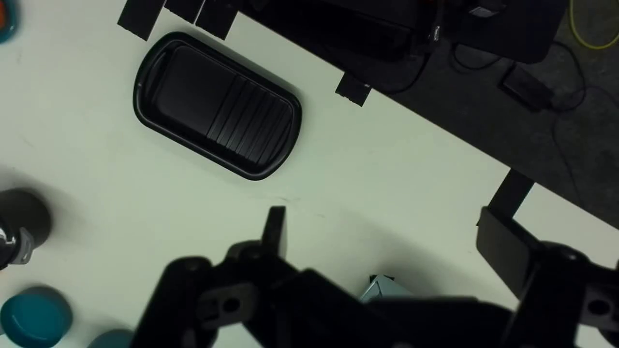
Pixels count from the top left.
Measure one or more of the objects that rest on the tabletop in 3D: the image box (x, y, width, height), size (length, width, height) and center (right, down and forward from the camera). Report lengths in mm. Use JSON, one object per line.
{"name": "black rectangular tray", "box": [133, 32, 169, 148], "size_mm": [257, 156, 21], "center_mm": [-144, -104, 569]}

